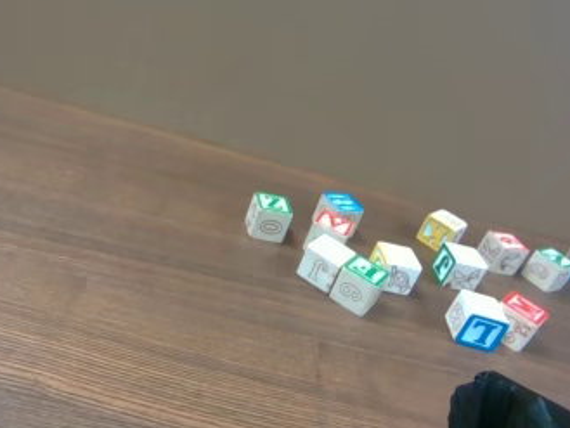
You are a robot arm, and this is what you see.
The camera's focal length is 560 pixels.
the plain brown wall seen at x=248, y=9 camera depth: 54.6cm
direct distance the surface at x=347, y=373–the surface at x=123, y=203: 22.1cm
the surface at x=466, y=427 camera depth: 10.2cm
